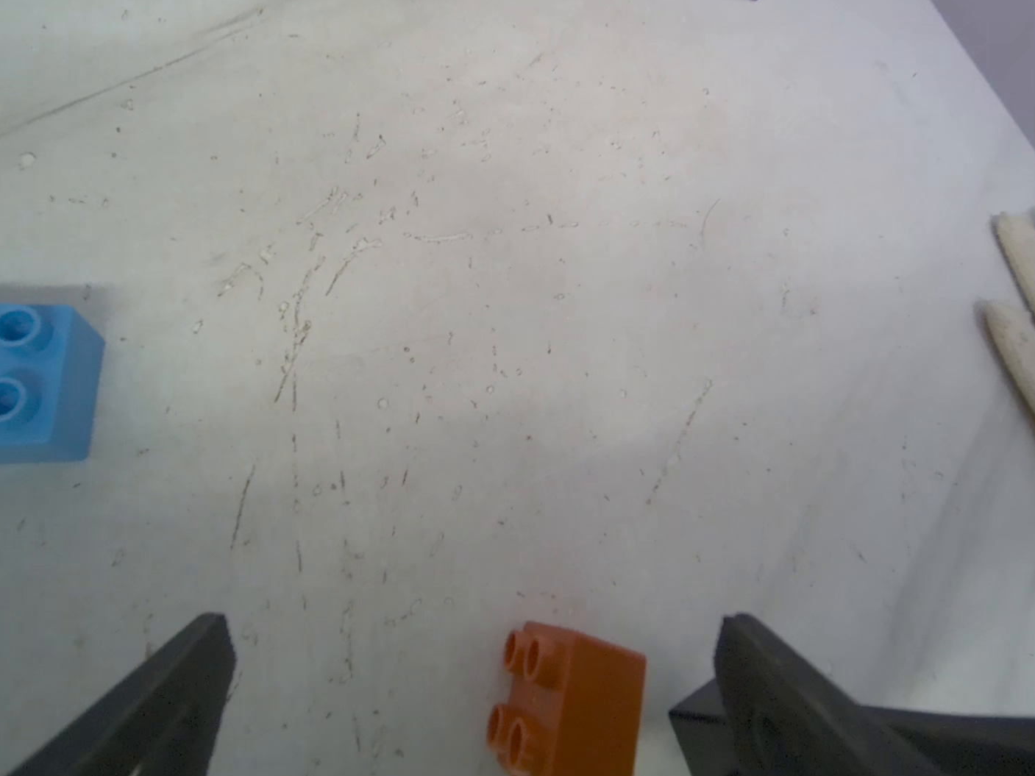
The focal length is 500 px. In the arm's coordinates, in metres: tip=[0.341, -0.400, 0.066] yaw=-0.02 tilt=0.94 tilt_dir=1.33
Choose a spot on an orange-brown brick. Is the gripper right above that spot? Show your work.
Orange-brown brick: pixel (563, 732)
Spot straight below the gripper: (434, 635)
Error right in the image ≈ 0.021 m
Error up in the image ≈ -0.016 m
Image right, in the arm's axes = (cos(yaw), sin(yaw)) = (cos(-0.02), sin(-0.02)) = (1.000, -0.020)
Image up, in the arm's axes = (-sin(yaw), cos(yaw)) = (0.020, 1.000)
Move = error right × image right + error up × image up = 0.021 × (1.000, -0.020) + (-0.016) × (0.020, 1.000) = (0.021, -0.016) m
Goal = tip + move = (0.341, -0.400) + (0.021, -0.016) = (0.362, -0.416) m
Length of the move = √(0.021² + (-0.016)²) = 0.026 m
Lined up (within 0.02 m)? 0.026 ≥ 0.02, so no
